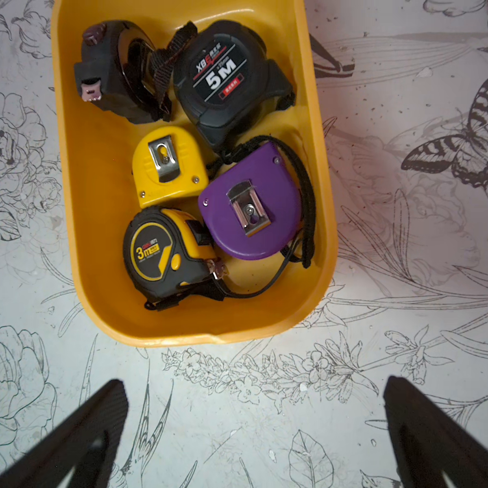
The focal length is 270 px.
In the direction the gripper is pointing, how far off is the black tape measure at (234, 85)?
14.3cm.
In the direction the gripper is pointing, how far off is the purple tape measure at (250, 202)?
11.6cm.
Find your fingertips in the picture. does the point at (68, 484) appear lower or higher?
Lower.
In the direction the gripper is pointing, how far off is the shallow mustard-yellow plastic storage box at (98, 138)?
14.8cm.
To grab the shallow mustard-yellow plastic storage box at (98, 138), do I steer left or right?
Left.
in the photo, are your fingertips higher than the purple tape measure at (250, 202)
Nope.
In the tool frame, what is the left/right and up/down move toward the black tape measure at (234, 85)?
Left: 1.6cm; up: 9.1cm.
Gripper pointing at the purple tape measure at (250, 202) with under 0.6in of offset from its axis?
Nope.
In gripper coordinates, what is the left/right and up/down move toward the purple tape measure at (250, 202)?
Left: 0.5cm; up: 2.5cm.
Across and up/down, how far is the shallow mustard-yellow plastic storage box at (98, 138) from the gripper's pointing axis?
Left: 11.8cm; up: 6.0cm.
